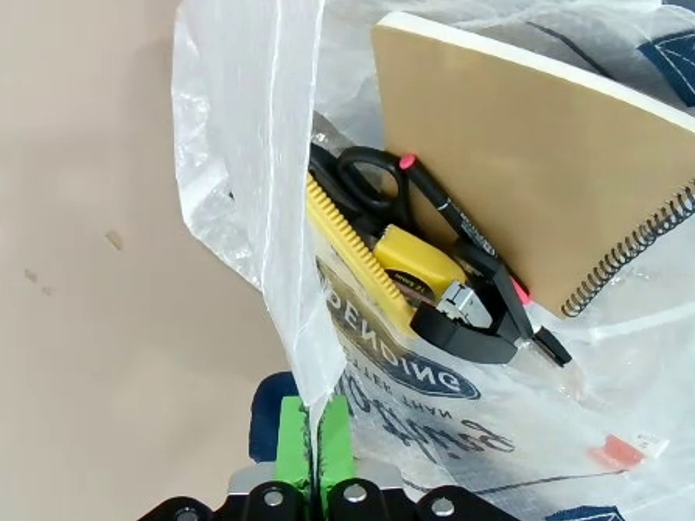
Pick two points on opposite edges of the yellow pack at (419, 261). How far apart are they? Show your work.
Physical span ≈ 2.3 cm
Endpoints: (404, 284), (431, 246)
Apparent span = √((431 - 404)² + (284 - 246)²) = 47 px
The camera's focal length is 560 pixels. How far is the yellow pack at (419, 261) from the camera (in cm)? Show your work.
Depth = focal length × physical span / apparent span = 560 × 2.3 / 47 = 27.4 cm
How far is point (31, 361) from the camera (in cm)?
33.1
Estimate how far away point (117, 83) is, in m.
0.306
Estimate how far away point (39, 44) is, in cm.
28.6
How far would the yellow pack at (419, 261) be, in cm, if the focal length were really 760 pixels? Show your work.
Depth = focal length × physical span / apparent span = 760 × 2.3 / 47 = 37.2 cm
